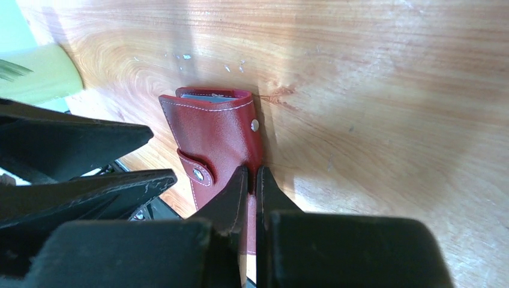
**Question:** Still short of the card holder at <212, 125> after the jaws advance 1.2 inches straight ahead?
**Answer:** no

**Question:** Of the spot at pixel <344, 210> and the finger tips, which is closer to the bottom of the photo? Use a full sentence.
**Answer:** The spot at pixel <344, 210> is nearer the bottom of the photo than the finger tips.

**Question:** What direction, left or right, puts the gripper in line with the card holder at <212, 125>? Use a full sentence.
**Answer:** Measured against the claw, the card holder at <212, 125> lies left.

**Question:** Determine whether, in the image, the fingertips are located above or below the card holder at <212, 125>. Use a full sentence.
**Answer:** In the image, the fingertips are below the card holder at <212, 125>.

